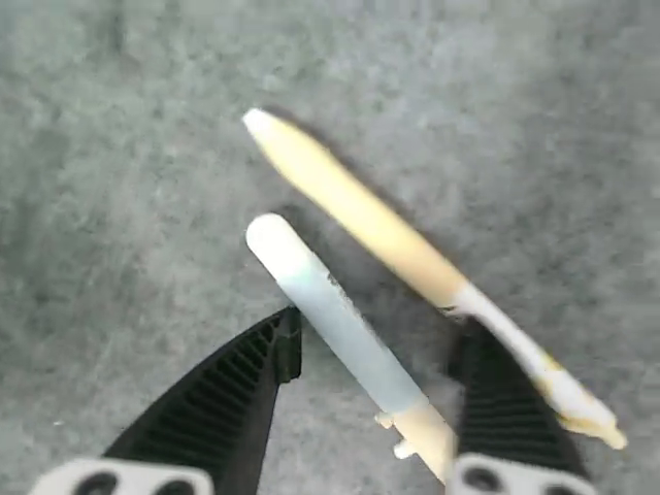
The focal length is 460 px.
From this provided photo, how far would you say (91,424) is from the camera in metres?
0.127

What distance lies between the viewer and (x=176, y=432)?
3.33 inches

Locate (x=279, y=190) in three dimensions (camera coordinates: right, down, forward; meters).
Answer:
(-0.015, -0.014, 0.116)

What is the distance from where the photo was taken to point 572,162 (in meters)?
0.119

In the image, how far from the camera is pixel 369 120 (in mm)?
113

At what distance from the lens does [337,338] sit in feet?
0.398

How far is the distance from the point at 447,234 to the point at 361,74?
4.5 cm

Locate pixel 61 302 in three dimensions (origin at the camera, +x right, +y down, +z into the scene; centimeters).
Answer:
(-7.0, 1.4, 11.8)

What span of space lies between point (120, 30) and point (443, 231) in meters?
0.090

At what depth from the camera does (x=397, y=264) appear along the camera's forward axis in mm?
117

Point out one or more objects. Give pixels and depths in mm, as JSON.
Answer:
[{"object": "yellow pen", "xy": [361, 217], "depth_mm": 114}, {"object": "pale blue pen", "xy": [330, 309], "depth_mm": 119}]

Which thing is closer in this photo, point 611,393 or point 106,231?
point 106,231

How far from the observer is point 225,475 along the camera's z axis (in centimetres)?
7.7

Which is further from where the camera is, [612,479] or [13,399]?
[612,479]

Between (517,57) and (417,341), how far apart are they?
0.076m

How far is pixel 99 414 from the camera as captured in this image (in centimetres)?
12.6
